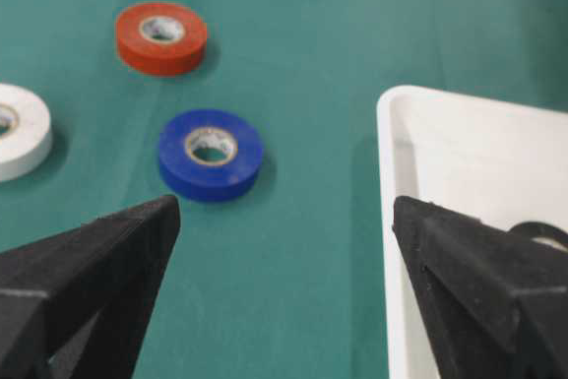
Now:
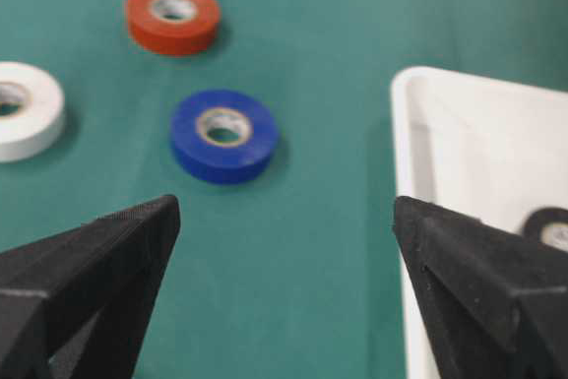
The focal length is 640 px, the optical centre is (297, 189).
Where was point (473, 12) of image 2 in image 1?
[458, 30]
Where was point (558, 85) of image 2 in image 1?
[542, 101]
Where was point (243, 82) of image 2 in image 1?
[230, 101]
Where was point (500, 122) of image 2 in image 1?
[484, 139]
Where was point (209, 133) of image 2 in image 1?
[195, 152]
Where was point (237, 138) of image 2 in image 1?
[223, 157]
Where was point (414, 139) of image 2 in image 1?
[399, 156]
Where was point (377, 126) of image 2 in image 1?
[362, 144]
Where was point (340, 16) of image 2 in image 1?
[326, 35]
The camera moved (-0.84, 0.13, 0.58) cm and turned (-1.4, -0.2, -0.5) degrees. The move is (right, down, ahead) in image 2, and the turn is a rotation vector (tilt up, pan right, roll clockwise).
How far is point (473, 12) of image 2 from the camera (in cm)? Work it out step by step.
In image 1: (458, 30)
Lens distortion: small
Corrected for the turn = (458, 30) rotated by (1.4, 0.2, 0.5) degrees = (463, 15)
Shift in x = 463 - 473 = -10 px
Pixels from centre = 463 - 297 = 166 px
Depth = (focal length × move right - pixels from centre × move ahead) / shift = (640 × (-0.84) - 166 × 0.58) / (-10) = (-537.6 - 96.28) / (-10) = -633.88 / (-10) = 63.4 cm
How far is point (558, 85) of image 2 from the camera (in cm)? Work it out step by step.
In image 1: (542, 101)
Lens distortion: small
Corrected for the turn = (542, 101) rotated by (1.4, 0.2, 0.5) degrees = (546, 87)
Shift in x = 546 - 558 = -12 px
Pixels from centre = 546 - 297 = 249 px
Depth = (focal length × move right - pixels from centre × move ahead) / shift = (640 × (-0.84) - 249 × 0.58) / (-12) = (-537.6 - 144.42) / (-12) = -682.02 / (-12) = 56.8 cm
